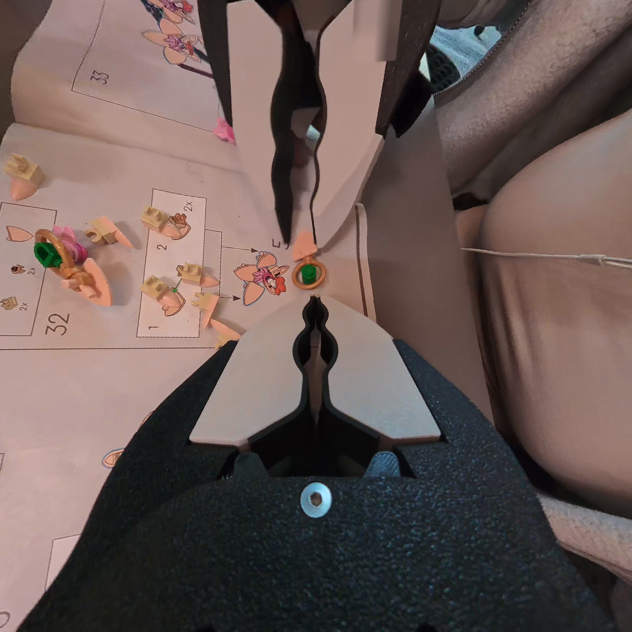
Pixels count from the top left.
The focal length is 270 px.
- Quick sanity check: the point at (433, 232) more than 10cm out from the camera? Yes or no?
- Yes
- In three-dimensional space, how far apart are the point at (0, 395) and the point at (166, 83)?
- 17.1cm
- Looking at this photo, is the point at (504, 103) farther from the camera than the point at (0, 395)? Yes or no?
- Yes
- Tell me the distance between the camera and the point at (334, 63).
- 10.1cm
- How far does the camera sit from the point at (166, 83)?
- 14.9cm
